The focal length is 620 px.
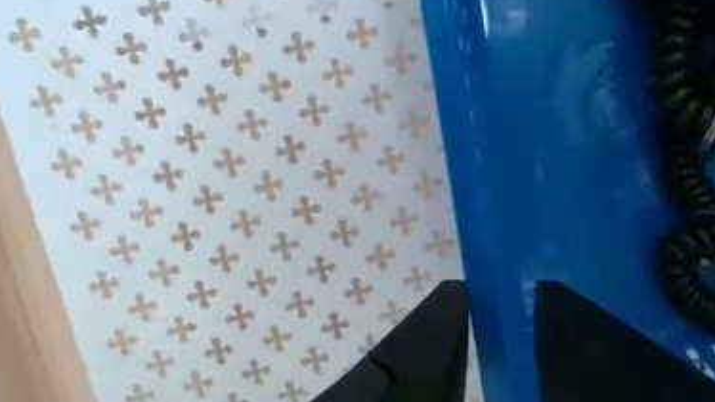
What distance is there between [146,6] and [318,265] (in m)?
0.077

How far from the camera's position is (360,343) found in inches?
6.67

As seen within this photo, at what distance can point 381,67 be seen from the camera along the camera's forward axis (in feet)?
0.518

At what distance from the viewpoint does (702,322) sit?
15.8cm

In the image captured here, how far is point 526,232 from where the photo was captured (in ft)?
0.523

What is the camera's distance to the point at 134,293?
6.76 inches

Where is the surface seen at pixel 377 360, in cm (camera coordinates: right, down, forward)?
(0.3, 1.9, 7.3)

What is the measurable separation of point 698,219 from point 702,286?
18 millimetres

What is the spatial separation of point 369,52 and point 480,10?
0.030 metres

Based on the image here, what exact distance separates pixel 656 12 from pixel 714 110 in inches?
1.11

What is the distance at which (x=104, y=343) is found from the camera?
0.572 ft

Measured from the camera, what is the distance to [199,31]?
0.160 metres

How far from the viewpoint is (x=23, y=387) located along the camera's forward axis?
332 millimetres

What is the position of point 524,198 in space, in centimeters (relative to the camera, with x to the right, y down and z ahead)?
(4.4, -0.1, 15.8)

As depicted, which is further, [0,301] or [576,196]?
[0,301]

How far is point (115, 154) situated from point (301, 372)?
74 mm

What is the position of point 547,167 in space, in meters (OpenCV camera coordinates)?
(0.050, -0.009, 0.156)

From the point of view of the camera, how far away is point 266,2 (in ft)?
0.518

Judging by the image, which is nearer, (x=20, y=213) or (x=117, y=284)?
(x=117, y=284)

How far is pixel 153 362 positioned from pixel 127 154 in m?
0.056

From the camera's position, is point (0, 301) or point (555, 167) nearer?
point (555, 167)
